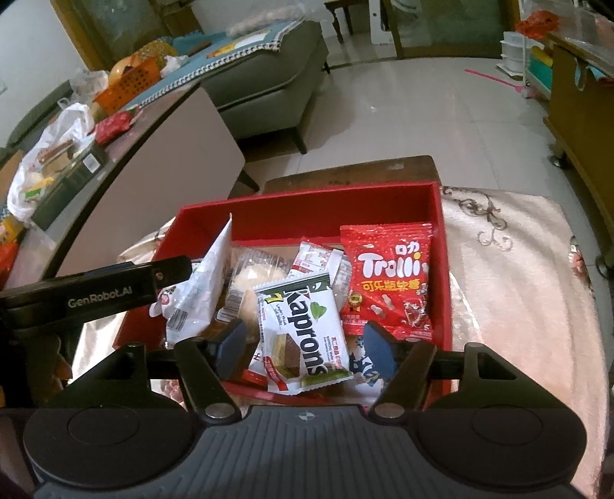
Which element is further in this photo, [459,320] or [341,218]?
[341,218]

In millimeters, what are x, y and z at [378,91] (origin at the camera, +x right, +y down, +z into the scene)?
(319, -747, 1079)

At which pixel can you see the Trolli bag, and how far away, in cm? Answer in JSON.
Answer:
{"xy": [388, 280], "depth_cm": 21.6}

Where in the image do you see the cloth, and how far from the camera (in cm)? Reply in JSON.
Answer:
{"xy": [517, 276], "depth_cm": 21.4}

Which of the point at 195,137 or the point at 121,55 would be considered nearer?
the point at 195,137

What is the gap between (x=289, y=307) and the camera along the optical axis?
0.203 m

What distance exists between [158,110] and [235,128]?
1.081 feet

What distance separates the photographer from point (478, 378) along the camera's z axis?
6.2cm

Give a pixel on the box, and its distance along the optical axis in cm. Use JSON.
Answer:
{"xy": [441, 247], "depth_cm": 18.5}

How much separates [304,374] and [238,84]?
78.6 cm

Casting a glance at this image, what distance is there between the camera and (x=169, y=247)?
0.982 ft

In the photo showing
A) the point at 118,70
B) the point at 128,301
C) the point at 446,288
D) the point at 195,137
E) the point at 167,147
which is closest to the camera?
the point at 128,301

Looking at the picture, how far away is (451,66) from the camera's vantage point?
1081mm

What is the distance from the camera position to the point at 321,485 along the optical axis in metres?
0.036

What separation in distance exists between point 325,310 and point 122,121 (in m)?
0.673

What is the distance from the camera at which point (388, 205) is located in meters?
0.251

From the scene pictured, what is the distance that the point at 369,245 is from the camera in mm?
233

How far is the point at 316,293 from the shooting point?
0.207 metres

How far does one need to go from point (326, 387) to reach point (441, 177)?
0.681 m

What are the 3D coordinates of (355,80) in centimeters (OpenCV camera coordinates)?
(25.0, -91.1, 122.3)
